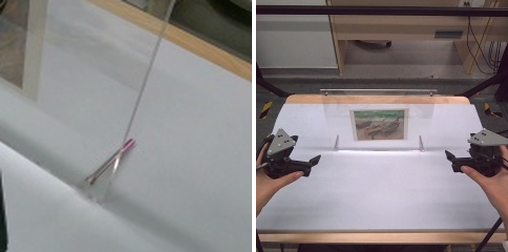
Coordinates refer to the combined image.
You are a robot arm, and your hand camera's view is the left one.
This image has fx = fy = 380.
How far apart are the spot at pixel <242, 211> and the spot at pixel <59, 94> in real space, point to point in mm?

167 mm.

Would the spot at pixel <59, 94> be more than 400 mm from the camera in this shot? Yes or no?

No.

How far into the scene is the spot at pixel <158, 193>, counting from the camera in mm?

293 mm.

